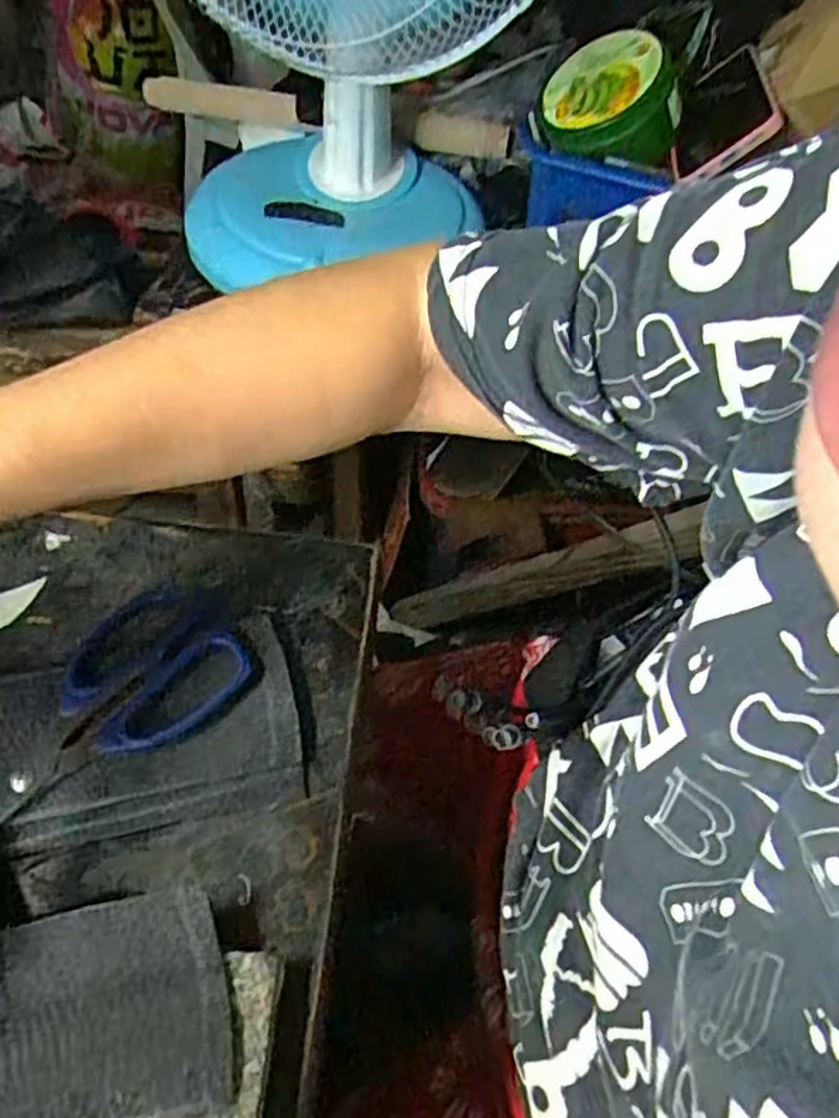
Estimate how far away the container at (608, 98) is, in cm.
63.8
